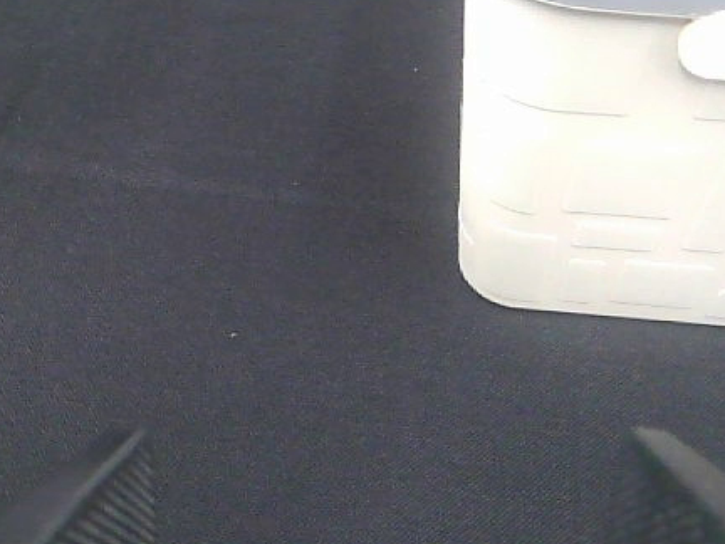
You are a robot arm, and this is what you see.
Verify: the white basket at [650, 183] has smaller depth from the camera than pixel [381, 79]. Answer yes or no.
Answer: Yes
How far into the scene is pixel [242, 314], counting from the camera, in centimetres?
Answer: 42.1
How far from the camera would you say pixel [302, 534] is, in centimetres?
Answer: 35.3
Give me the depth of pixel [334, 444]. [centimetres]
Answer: 37.9
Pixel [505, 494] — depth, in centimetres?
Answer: 36.4
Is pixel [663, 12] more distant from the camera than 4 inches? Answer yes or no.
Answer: Yes
